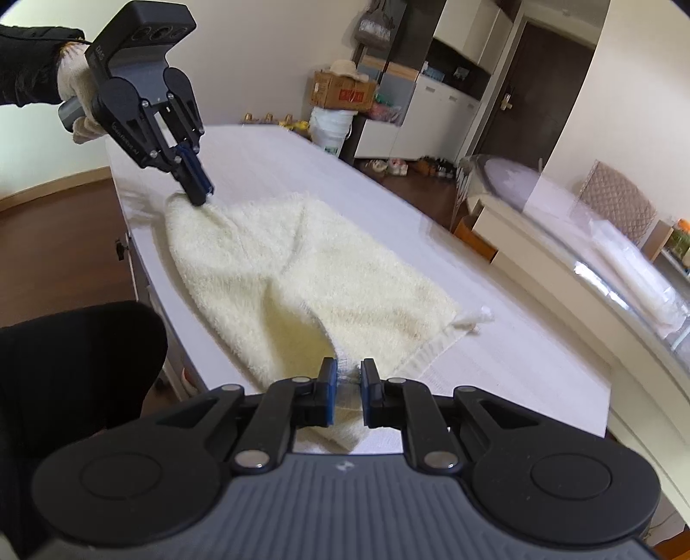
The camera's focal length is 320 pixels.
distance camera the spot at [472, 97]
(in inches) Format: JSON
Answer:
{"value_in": 104.8}
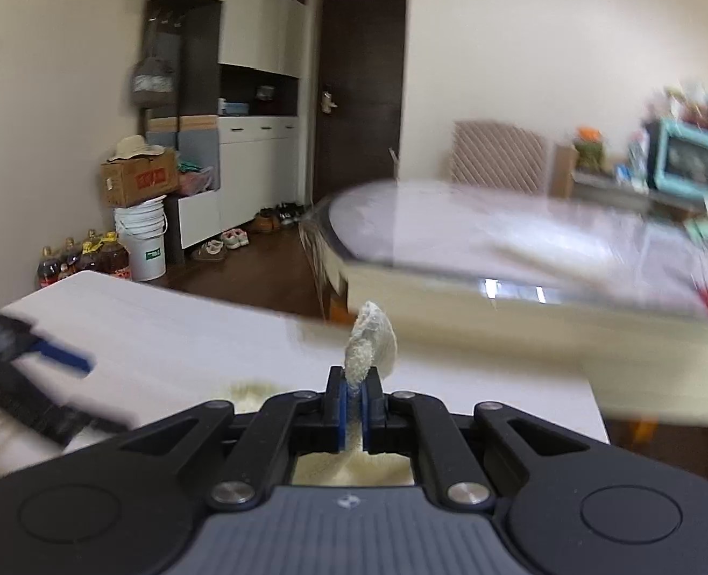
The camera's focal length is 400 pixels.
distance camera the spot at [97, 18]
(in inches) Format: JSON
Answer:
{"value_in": 56.3}
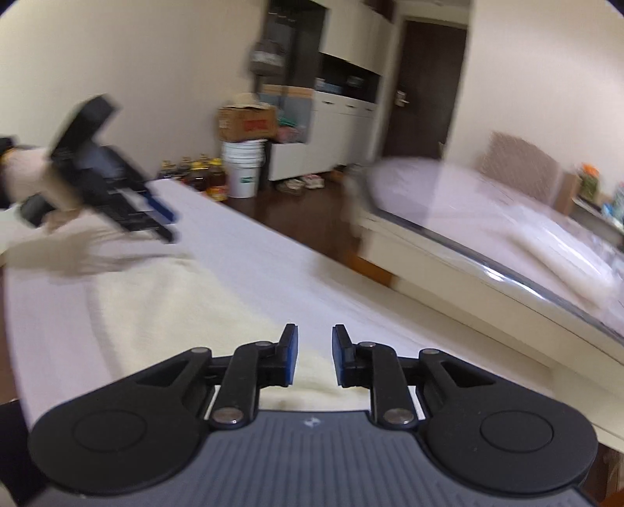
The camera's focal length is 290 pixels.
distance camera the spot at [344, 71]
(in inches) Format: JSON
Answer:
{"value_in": 99.5}
